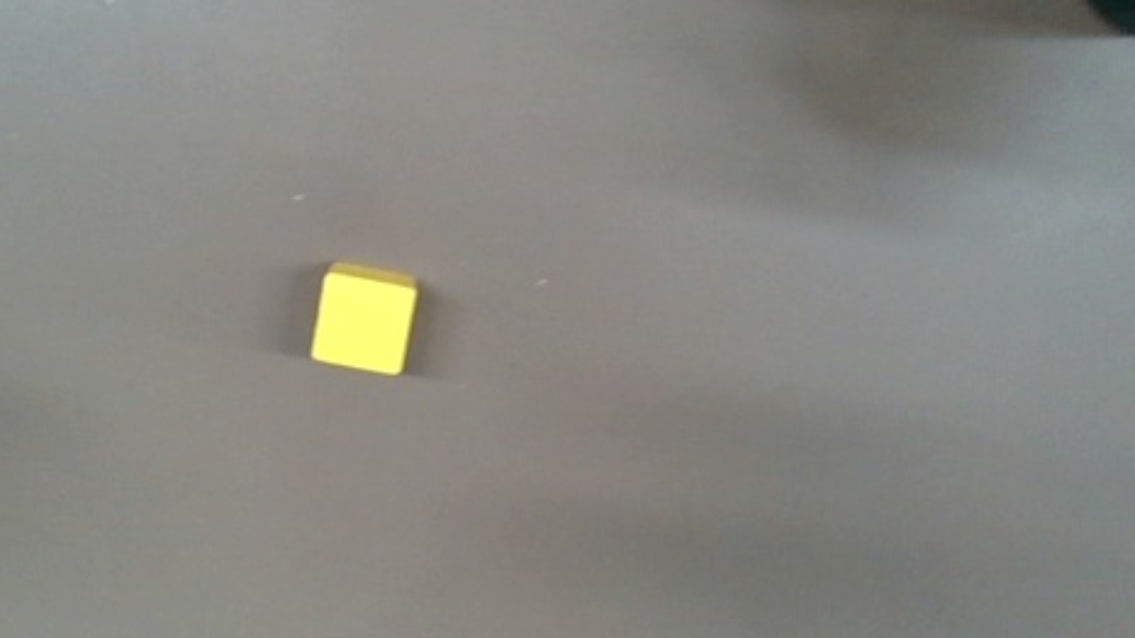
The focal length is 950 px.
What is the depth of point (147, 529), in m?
0.589
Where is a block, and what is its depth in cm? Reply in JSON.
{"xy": [368, 320], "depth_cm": 51.5}
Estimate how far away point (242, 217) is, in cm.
54.8
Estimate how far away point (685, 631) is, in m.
0.603
